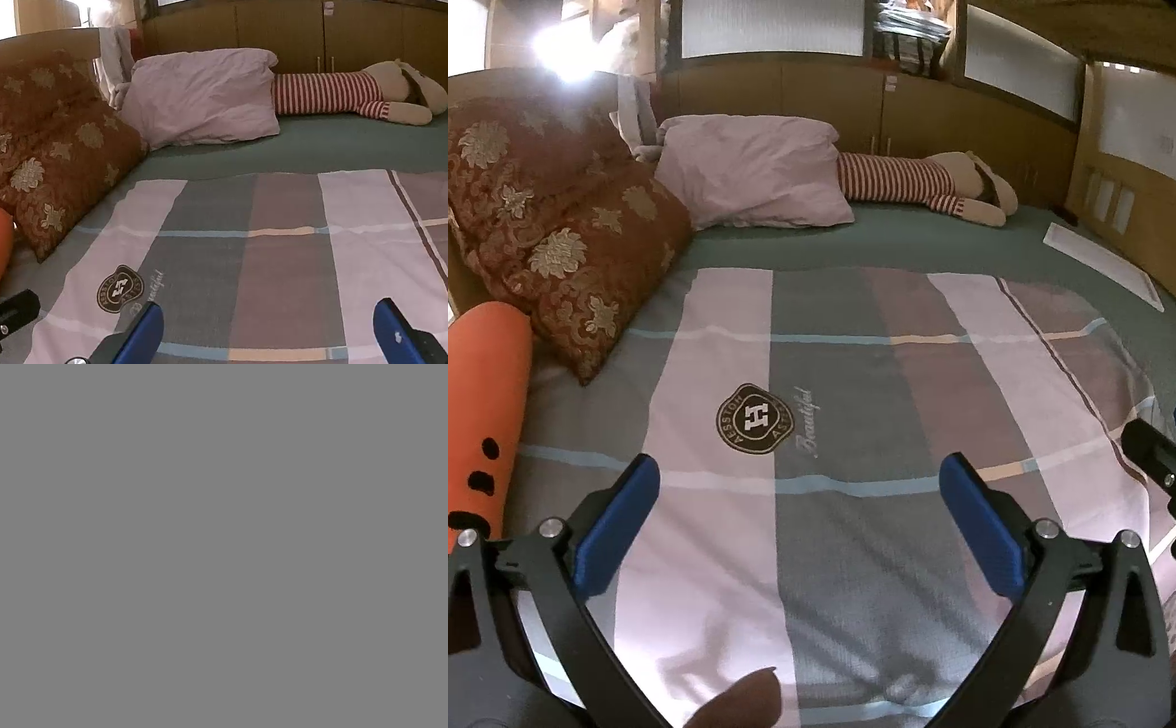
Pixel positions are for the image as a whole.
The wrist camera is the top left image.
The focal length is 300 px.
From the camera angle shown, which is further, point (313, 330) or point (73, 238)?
point (73, 238)

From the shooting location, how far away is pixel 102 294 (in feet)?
1.227

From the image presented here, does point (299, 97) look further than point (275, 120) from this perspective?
Yes

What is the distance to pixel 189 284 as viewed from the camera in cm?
37.1

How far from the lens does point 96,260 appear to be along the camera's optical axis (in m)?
0.444

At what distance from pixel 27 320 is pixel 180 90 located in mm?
849

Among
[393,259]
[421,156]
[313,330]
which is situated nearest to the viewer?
[313,330]

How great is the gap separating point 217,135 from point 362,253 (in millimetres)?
547

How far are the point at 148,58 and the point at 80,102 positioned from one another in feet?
1.396

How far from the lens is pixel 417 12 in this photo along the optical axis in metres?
1.007

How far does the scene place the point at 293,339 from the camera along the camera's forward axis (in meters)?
0.271

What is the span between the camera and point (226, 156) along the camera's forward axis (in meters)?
0.739

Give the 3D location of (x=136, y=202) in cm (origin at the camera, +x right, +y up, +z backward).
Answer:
(-18.0, -3.9, -59.4)

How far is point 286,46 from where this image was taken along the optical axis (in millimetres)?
1222

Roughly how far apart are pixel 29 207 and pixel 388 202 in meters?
0.652

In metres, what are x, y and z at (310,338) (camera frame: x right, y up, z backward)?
(0.086, -0.160, -0.267)

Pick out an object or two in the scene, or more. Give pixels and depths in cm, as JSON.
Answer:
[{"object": "striped quilt", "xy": [299, 278], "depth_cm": 34.8}]

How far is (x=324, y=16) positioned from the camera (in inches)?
44.52
